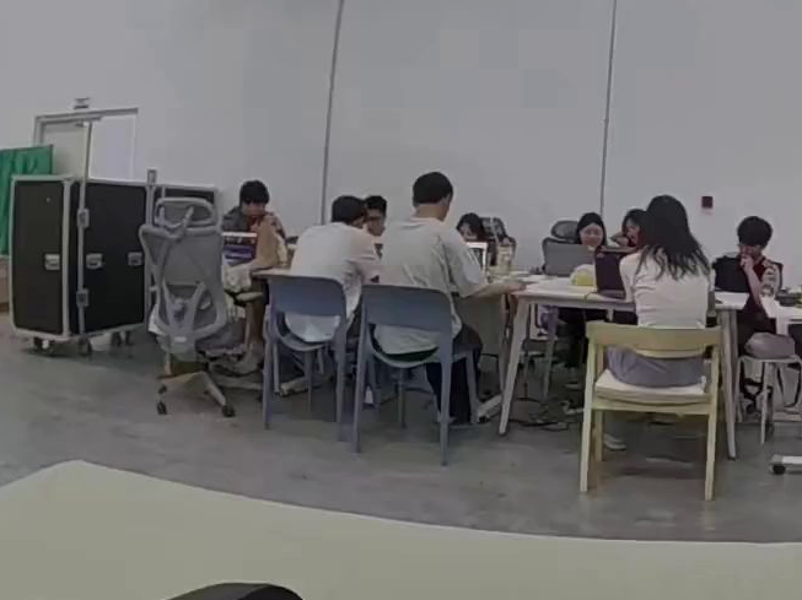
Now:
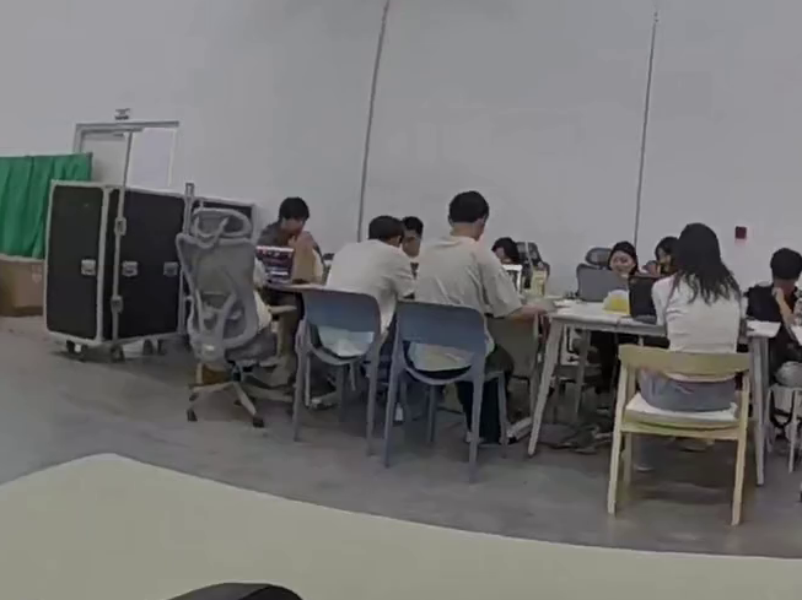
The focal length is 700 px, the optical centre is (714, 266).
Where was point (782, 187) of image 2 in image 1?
[748, 152]
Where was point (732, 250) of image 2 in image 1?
[699, 221]
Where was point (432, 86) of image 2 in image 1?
[392, 63]
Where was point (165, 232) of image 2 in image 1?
[128, 223]
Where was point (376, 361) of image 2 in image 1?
[344, 345]
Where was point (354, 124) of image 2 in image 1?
[314, 104]
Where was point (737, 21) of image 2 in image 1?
out of view
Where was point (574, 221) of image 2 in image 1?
[537, 192]
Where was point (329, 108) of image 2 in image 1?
[289, 89]
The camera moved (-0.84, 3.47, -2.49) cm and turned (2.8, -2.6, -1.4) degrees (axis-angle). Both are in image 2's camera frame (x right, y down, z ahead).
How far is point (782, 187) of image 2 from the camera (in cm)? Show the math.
In image 1: (748, 152)
Lens distortion: small
With the camera's turn undone = (748, 152) rotated by (-2.8, 2.6, 1.4) degrees = (782, 188)
Shift in y = 188 - 187 = 1 px, too small to triangulate
Depth ≈ 605.9 cm
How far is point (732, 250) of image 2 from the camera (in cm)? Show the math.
In image 1: (699, 221)
Lens distortion: small
With the camera's turn undone = (699, 221) rotated by (-2.8, 2.6, 1.4) degrees = (731, 255)
Shift in y = 255 - 250 = 5 px, too small to triangulate
Depth ≈ 603.9 cm
